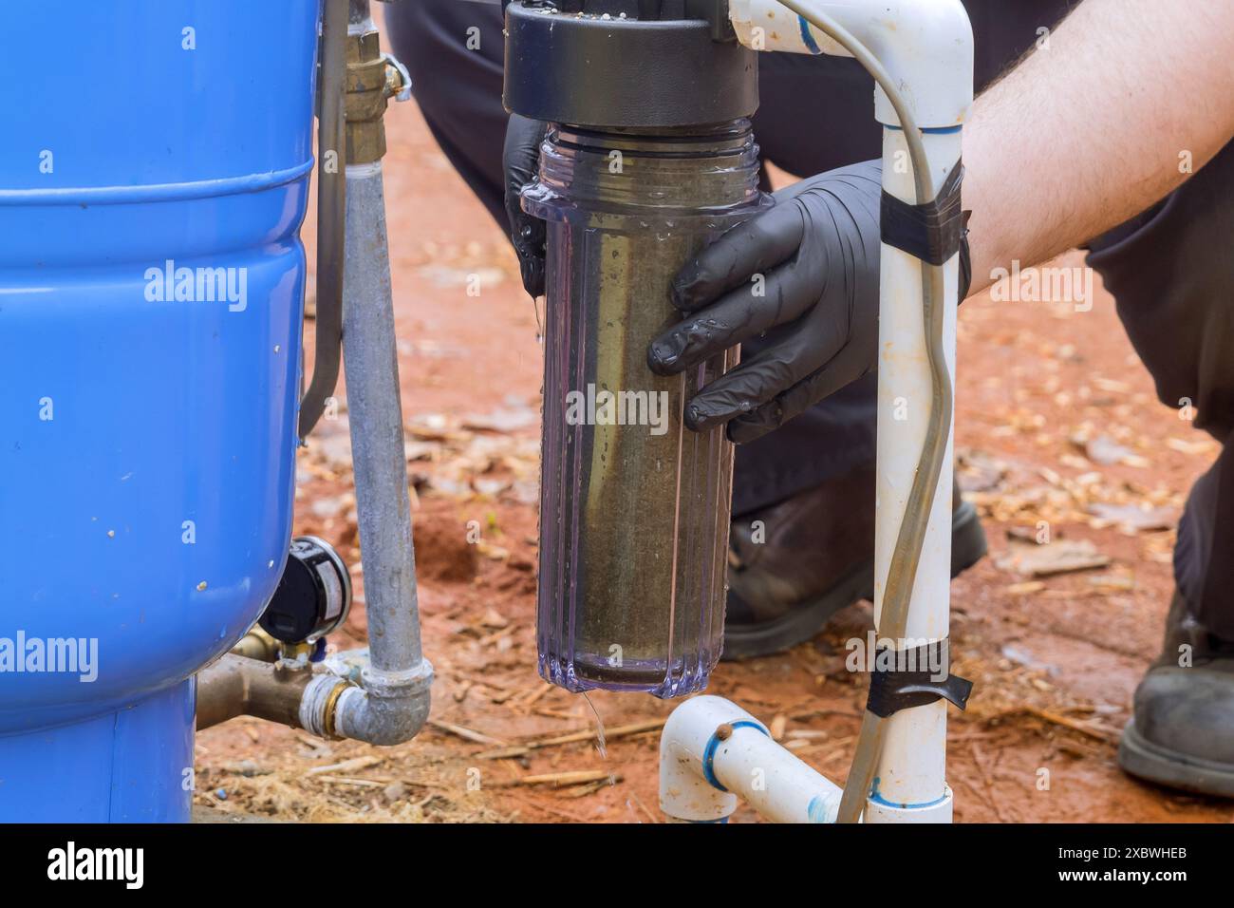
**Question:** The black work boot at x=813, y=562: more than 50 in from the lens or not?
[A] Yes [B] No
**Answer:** [A] Yes

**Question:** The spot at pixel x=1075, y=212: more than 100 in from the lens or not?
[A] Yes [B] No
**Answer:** [B] No

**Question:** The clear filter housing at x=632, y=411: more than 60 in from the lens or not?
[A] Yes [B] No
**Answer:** [B] No

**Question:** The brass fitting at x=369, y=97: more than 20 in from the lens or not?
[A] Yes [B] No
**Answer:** [A] Yes

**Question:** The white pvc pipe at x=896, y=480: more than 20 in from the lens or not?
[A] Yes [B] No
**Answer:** [A] Yes

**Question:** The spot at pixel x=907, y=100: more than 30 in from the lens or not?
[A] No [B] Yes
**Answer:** [B] Yes

